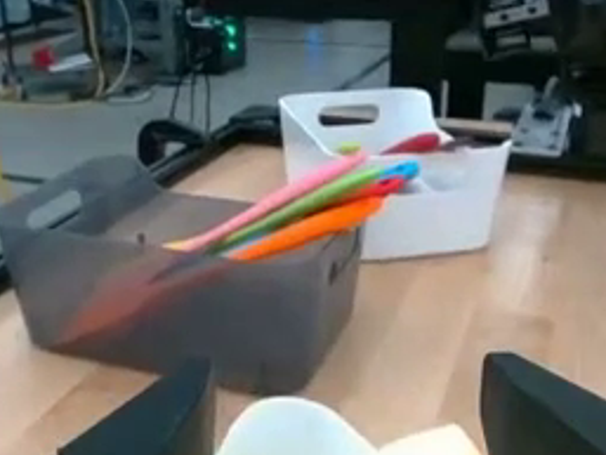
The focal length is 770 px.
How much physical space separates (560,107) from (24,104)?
4013 millimetres

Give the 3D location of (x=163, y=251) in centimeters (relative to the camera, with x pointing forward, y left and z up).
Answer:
(37.5, 6.9, -1.2)

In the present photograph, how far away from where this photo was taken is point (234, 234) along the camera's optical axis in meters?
0.46

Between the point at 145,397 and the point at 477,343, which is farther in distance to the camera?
the point at 477,343

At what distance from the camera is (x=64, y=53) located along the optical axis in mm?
4766

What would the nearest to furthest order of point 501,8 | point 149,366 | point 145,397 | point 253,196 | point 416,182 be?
point 145,397 → point 149,366 → point 416,182 → point 501,8 → point 253,196

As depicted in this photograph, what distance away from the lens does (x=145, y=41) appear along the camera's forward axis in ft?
15.05

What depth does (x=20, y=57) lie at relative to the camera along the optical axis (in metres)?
4.76

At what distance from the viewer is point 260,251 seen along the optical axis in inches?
16.09

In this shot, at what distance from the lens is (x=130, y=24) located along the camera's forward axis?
445.6cm

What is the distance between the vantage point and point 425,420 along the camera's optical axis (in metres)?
0.38

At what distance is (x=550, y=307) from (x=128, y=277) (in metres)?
0.27

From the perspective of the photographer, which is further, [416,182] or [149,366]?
[416,182]

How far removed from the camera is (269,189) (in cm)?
69.3

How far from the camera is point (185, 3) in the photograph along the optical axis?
120.4cm

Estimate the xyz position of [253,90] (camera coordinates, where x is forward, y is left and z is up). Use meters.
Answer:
(3.944, 0.259, 0.700)

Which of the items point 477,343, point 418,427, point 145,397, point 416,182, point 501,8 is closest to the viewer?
point 145,397

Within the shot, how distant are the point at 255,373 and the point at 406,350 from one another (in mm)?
98

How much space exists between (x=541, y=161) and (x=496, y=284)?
0.25m

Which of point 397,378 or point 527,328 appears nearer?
point 397,378

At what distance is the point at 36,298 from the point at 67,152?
329.8 cm

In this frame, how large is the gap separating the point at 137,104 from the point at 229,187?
376.8 centimetres

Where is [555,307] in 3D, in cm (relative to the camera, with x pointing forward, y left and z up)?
(48.9, -16.0, -5.1)
